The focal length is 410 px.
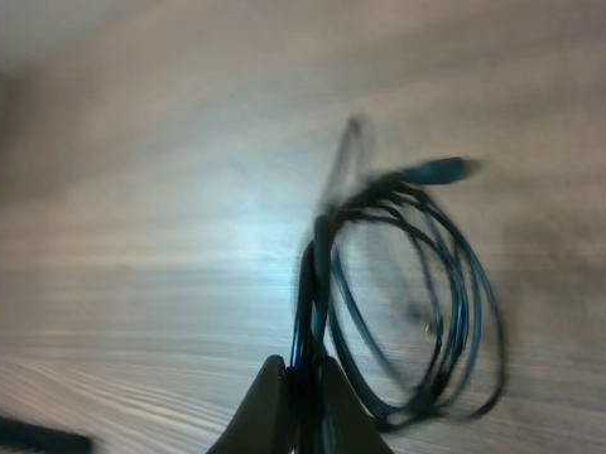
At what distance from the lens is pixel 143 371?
415mm

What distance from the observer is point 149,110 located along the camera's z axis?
1.724 ft

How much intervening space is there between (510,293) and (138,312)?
361mm

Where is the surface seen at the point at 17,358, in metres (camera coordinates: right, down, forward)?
(-0.380, 0.175, 0.540)

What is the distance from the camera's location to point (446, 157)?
0.307 metres

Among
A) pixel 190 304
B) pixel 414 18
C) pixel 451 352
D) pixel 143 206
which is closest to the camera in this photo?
pixel 451 352

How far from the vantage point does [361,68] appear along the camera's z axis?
0.368 metres

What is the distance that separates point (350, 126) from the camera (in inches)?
14.12

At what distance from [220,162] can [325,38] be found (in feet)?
0.534

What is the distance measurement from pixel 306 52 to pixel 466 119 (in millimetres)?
183

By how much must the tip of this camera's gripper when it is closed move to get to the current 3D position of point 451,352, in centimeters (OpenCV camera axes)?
(9.9, 4.9, 17.7)

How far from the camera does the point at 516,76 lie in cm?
29.4

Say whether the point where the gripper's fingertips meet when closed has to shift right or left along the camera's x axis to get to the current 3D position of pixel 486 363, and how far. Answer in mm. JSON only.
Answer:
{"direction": "right", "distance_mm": 117}

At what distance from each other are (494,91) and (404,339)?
0.193 meters

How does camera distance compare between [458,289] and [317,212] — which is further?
[317,212]

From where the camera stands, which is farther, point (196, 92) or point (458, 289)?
point (196, 92)

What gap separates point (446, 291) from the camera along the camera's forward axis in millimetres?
283

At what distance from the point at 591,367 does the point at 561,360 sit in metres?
0.015

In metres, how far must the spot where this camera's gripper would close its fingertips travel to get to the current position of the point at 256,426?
0.035

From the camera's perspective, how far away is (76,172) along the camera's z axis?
1.910ft

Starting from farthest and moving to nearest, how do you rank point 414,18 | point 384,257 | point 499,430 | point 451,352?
point 414,18 > point 384,257 > point 451,352 > point 499,430

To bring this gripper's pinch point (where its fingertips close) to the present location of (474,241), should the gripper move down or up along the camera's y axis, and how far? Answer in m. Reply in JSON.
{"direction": "up", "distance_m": 0.025}

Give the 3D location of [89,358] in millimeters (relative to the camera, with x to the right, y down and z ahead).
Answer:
(-243, 150, 463)

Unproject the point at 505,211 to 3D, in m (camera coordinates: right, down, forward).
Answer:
(0.137, -0.011, 0.276)

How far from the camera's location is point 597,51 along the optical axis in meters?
0.271

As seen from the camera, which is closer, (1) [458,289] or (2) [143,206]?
(1) [458,289]

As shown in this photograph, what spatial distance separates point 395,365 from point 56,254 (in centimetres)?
48.6
